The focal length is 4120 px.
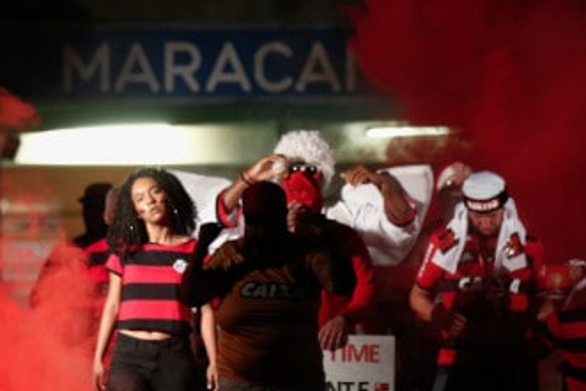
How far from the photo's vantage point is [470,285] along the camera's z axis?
21.2 metres

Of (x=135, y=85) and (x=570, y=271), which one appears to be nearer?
(x=570, y=271)

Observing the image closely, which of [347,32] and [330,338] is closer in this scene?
[330,338]

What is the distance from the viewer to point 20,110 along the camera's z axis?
25.7 m

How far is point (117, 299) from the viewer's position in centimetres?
2079

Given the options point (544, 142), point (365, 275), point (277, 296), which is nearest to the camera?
point (277, 296)

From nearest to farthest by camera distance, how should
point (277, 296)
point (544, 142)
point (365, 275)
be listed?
point (277, 296) < point (365, 275) < point (544, 142)

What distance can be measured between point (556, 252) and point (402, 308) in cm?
374

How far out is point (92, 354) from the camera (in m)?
22.3

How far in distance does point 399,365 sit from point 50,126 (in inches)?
345

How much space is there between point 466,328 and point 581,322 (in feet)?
2.38

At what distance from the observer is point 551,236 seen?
91.0ft

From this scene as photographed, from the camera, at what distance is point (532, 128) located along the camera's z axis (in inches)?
1091

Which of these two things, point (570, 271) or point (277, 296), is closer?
point (277, 296)

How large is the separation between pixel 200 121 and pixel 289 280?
12.7m

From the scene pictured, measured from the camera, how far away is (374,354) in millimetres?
21641

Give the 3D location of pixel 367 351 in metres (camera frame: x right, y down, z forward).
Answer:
(0.39, 0.82, 21.63)

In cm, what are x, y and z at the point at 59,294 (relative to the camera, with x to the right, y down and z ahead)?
(-126, 54, 2230)

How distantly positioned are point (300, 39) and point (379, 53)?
0.90 m

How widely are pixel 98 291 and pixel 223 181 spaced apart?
2.22 meters

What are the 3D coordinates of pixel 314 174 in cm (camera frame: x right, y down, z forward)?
(11, -11, 2181)

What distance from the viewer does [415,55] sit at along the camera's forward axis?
2909cm

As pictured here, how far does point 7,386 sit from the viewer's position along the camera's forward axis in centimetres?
2198
